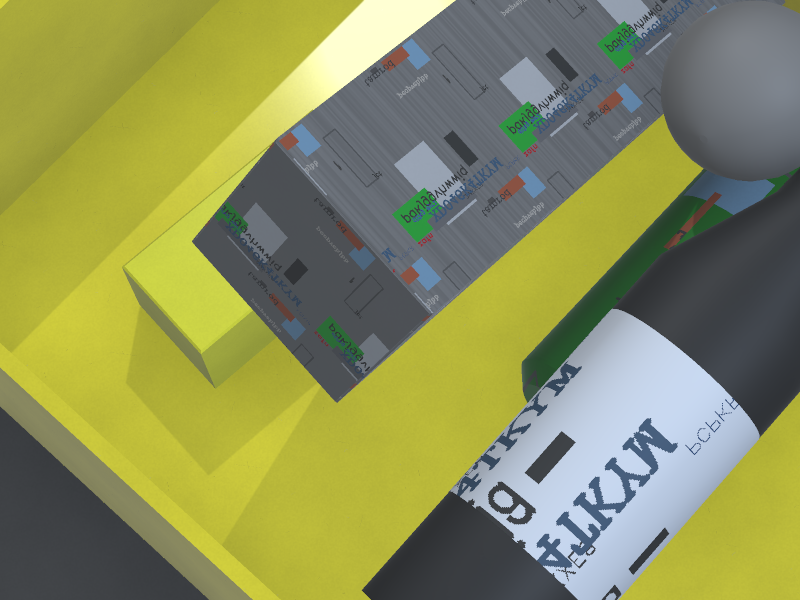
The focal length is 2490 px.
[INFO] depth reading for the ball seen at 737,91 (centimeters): 75.8
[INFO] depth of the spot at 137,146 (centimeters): 90.7
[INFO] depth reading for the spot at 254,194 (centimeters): 75.3
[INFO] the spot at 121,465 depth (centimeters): 74.5
